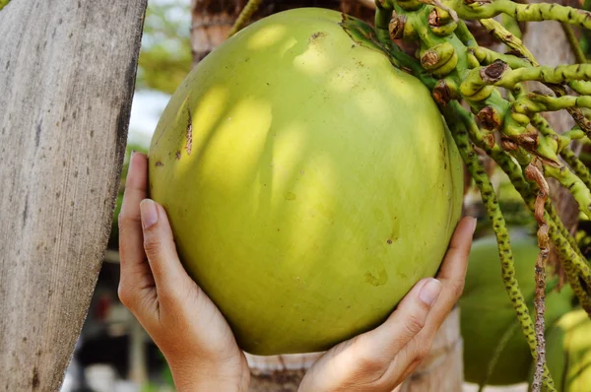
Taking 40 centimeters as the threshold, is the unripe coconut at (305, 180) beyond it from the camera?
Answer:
yes
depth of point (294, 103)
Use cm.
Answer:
approx. 64.1 centimeters
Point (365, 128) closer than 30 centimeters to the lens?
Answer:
no
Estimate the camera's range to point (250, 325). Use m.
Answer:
approx. 0.675 meters
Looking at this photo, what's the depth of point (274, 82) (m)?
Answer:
approx. 0.652 meters
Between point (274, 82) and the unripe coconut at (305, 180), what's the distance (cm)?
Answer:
approx. 6.5 centimeters
